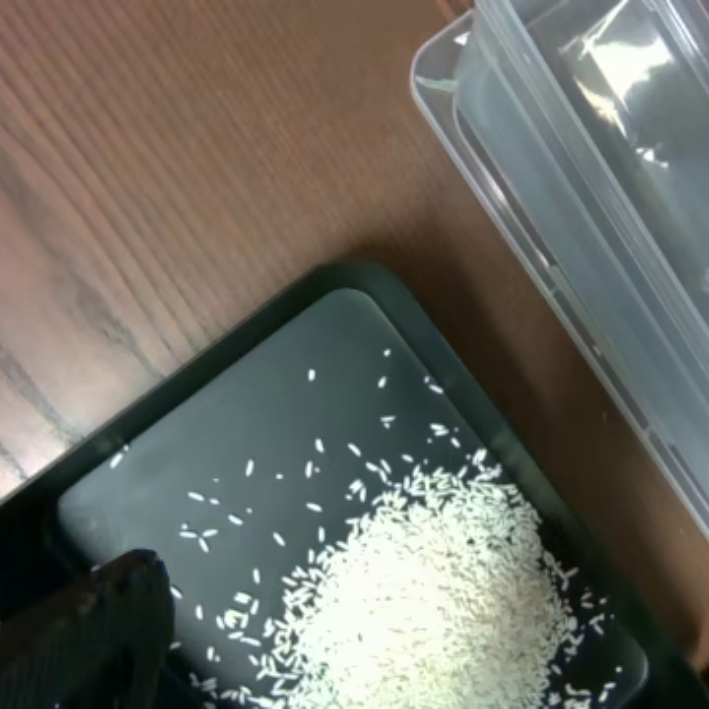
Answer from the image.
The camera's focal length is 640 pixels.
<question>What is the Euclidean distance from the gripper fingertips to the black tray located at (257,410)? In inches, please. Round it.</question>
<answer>Around 8in, I'd say.</answer>
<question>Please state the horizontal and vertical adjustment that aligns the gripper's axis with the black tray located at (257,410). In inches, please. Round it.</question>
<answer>Shift 3in to the left and 3in down.</answer>
